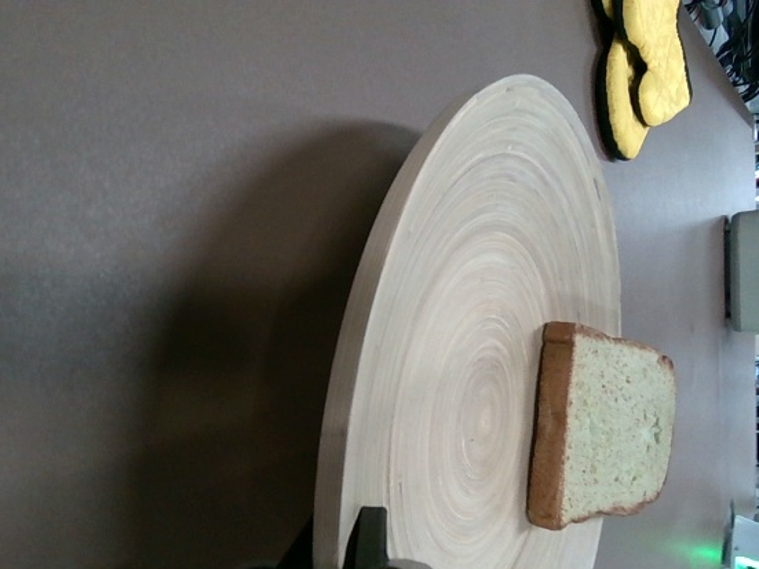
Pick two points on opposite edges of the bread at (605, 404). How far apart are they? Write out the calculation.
Physical size ≈ 10.3 cm
Endpoints: (594, 515), (612, 337)
Size in the image = sqrt((612 - 594)^2 + (515 - 337)^2) = 179 px
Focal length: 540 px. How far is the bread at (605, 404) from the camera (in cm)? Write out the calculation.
Distance from the camera = focal length * physical size / size in the image = 540 * 10.3 / 179 = 31.1 cm
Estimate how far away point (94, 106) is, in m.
0.139
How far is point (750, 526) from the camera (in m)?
1.052
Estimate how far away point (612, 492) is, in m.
0.316
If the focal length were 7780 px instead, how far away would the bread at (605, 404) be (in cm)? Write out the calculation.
Distance from the camera = focal length * physical size / size in the image = 7780 * 10.3 / 179 = 447.7 cm
